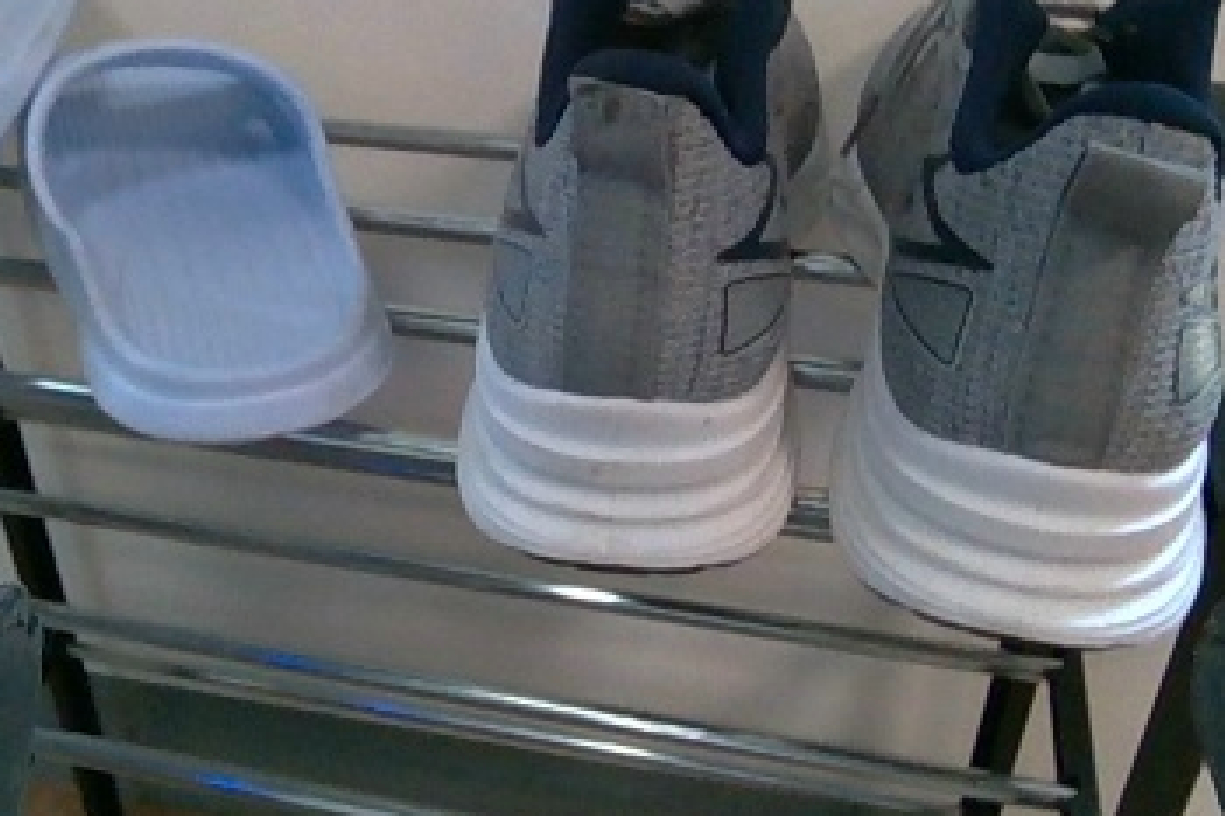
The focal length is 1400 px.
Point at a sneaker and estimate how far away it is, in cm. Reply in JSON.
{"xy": [1030, 173], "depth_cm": 27.2}
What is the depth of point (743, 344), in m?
0.321
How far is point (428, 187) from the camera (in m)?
0.577
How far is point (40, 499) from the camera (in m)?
0.671
